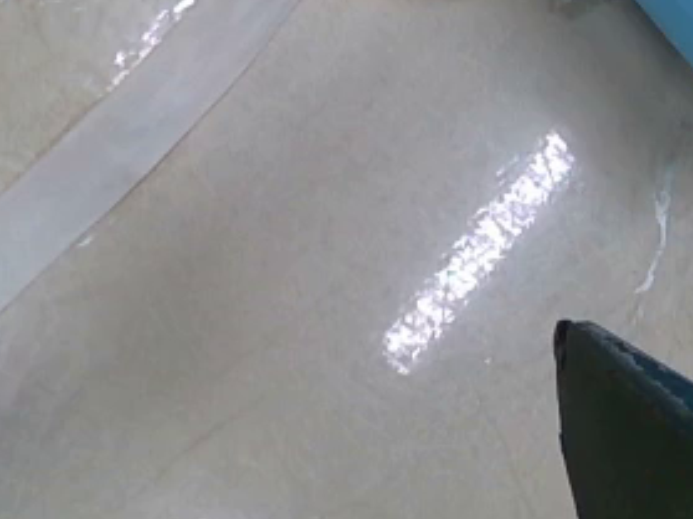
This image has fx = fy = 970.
what is distance of the surface at 95,281 to the camera
I need it in mm. Digits only. -> 288
If I'm looking through this camera, how far away is the surface at 512,468? I need it in mm. Digits only. -> 315
Looking at this photo, what's the depth of the surface at 197,373? I need it in mm. Digits only. -> 296
What's the depth to the surface at 207,170? I need it in mm. Digits only. -> 293
how far the surface at 95,281 from the surface at 271,450
I need it in mm. Digits only. -> 74
